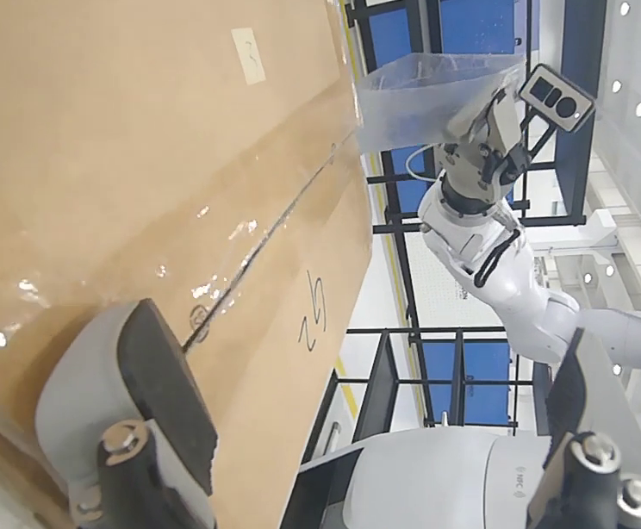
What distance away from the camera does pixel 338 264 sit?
0.280 metres

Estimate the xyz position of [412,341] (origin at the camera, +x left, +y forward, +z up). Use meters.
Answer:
(-0.842, 3.708, -0.707)

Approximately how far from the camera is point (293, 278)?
0.211 m

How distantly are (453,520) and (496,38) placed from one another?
2.865 meters

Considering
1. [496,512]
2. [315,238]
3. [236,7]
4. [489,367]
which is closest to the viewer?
[236,7]

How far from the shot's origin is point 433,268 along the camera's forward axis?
350.1 centimetres

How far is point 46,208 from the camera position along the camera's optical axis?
0.094m

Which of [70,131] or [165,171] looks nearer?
[70,131]

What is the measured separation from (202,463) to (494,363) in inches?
148.13

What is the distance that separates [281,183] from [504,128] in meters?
0.204

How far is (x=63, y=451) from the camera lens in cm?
7.8

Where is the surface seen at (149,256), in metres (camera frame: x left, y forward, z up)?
(0.046, 0.119, 0.002)

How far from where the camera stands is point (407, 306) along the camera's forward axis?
3813 mm

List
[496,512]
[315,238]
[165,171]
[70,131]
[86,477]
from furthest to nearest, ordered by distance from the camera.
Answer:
[496,512], [315,238], [165,171], [70,131], [86,477]

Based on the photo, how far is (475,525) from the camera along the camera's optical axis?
0.414 meters

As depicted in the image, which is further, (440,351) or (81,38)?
(440,351)

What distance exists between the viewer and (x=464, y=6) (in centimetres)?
250.7

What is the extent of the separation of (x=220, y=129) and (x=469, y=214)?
0.340 meters

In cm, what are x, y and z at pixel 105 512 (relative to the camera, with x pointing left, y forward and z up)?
(3.6, 6.8, -4.1)

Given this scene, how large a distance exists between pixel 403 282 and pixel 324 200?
11.548 ft

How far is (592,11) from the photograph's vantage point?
74.6 centimetres

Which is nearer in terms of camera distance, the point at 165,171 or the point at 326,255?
the point at 165,171

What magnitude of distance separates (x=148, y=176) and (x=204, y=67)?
0.051 metres
